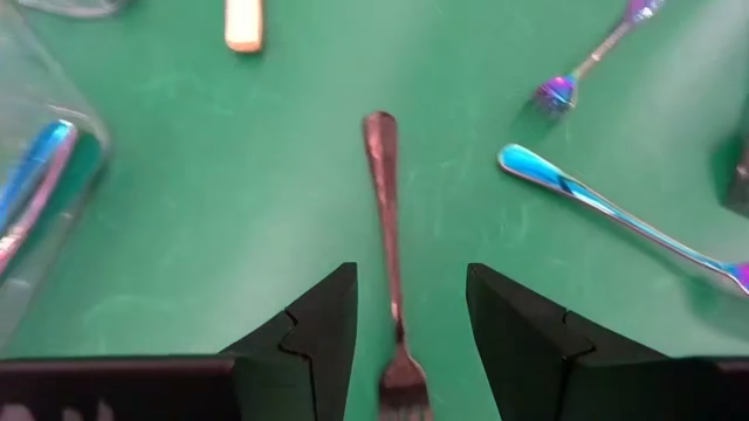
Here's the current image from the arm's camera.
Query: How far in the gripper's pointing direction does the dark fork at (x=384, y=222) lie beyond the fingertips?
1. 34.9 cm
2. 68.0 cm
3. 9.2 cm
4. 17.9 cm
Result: 3. 9.2 cm
